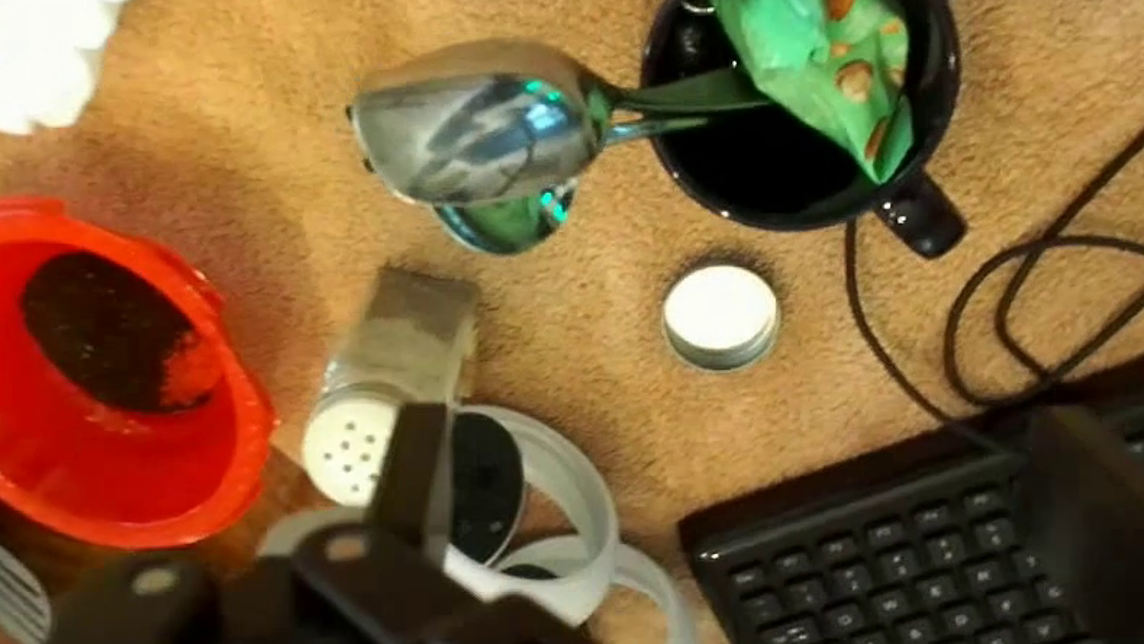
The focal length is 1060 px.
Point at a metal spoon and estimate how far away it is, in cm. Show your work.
Position in the image: (480, 119)
Opposite edges: (550, 47), (571, 179)
Apparent size = sqrt((571 - 550)^2 + (179 - 47)^2) = 134 px
Actual size ≈ 3.2 cm
Distance from the camera = focal length * actual size / apparent size = 1060 * 3.2 / 134 = 25.3 cm
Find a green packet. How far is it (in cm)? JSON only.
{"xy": [808, 15], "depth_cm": 26.6}
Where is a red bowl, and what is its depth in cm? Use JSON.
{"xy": [132, 479], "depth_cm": 43.5}
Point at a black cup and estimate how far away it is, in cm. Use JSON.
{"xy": [757, 163], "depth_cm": 30.9}
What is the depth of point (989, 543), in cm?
41.6
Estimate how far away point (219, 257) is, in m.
0.417
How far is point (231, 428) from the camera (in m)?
0.418
